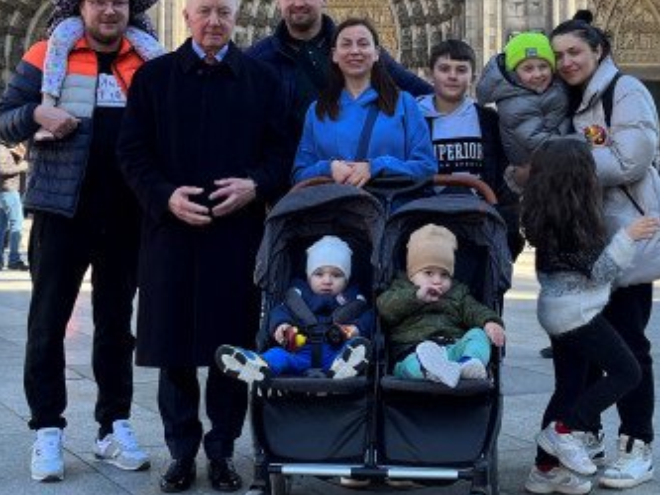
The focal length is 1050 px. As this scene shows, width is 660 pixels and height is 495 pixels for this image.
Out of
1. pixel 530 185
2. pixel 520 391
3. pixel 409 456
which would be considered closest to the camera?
pixel 409 456

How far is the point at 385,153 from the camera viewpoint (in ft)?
13.4

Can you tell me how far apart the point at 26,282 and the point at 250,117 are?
9486 millimetres

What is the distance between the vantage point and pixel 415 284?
3.57m

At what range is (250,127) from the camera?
4.12m

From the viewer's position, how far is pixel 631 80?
4.18 meters

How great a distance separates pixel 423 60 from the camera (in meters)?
27.3

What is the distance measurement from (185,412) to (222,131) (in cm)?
110

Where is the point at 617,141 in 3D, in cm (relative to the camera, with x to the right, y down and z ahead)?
(112, -41, 404)

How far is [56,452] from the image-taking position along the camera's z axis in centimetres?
416

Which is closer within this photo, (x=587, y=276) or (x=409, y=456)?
(x=409, y=456)

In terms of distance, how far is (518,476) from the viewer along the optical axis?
4.21 meters

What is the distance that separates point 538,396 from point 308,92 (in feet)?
7.74

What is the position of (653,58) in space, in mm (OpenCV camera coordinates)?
(8694, -5092, 27728)

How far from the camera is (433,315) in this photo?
3.54m

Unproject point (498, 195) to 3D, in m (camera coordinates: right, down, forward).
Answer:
(0.73, -0.23, 4.48)

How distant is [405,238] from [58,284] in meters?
1.47

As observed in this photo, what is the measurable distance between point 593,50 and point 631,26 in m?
25.1

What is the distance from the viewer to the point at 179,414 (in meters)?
4.07

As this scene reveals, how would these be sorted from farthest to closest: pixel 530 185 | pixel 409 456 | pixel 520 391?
pixel 520 391 > pixel 530 185 > pixel 409 456

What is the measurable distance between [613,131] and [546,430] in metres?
1.20

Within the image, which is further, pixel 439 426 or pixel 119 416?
pixel 119 416

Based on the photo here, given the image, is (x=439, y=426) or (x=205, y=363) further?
(x=205, y=363)
